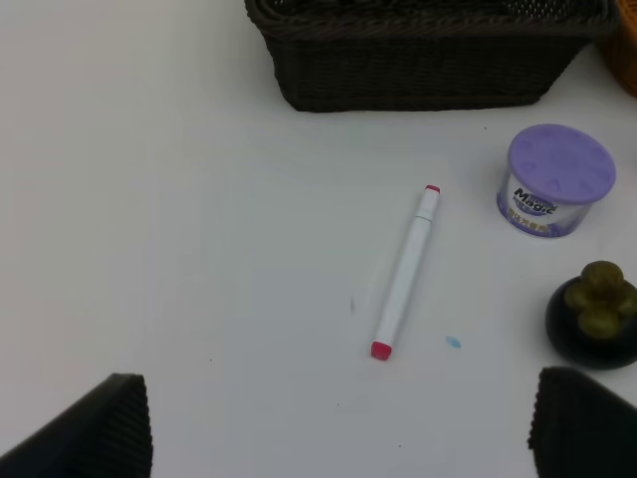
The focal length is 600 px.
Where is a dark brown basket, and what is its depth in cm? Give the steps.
Location: (418, 61)
Endpoints: (272, 56), (575, 56)
Apparent size = 575 − 272 = 303 px
Actual size ≈ 30.2 cm
Depth = focal length × actual size ÷ apparent size = 600 × 30.2 ÷ 303 = 59.8 cm
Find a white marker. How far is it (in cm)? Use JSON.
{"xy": [406, 271], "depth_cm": 54.7}
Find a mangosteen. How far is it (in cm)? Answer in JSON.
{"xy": [595, 315], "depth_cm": 47.3}
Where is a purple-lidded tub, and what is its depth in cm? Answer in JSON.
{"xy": [557, 178], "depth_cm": 53.4}
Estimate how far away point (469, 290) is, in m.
0.56
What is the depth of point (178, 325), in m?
0.52
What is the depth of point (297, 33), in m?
0.54
